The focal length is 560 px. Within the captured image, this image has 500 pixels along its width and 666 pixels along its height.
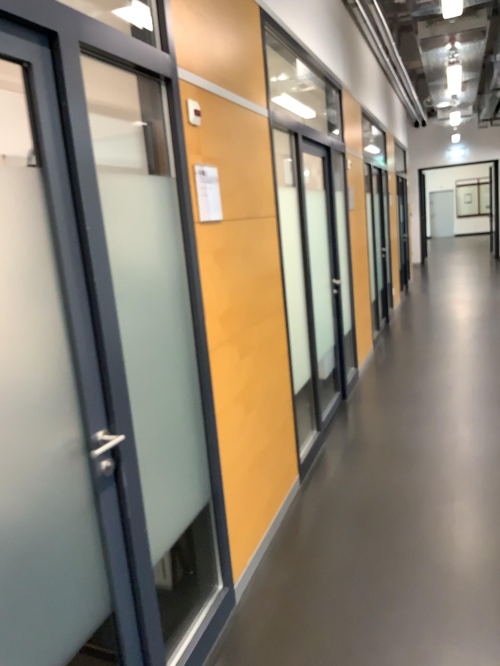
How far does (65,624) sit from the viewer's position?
1418mm

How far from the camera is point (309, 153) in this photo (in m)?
3.78

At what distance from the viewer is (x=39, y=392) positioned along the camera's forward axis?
135 cm

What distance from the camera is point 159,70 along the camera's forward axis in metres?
1.90

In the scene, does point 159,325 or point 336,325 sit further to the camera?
point 336,325

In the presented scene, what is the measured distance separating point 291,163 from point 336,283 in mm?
1271

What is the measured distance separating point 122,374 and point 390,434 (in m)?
2.75

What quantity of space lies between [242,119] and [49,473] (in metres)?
1.86

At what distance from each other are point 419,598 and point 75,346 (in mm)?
1753

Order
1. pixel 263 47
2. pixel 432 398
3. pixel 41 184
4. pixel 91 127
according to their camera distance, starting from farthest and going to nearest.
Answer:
pixel 432 398 > pixel 263 47 > pixel 91 127 > pixel 41 184

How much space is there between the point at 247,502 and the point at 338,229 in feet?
8.33

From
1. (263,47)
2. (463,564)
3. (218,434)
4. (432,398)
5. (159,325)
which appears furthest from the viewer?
(432,398)

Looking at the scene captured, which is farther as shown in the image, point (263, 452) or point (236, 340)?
point (263, 452)

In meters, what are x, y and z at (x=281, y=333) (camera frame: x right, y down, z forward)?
(0.17, 0.04, 3.02)

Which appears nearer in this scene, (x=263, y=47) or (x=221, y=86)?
(x=221, y=86)

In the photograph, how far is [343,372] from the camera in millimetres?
4684

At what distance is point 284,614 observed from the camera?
226 centimetres

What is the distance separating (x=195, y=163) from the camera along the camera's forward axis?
212 centimetres

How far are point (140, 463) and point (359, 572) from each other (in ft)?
4.24

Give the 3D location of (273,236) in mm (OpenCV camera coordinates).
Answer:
(128, -464, 2936)

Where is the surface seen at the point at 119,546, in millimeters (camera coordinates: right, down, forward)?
(-368, 630, 1606)

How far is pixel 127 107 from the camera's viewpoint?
2430 mm

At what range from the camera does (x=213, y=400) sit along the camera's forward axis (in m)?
2.21
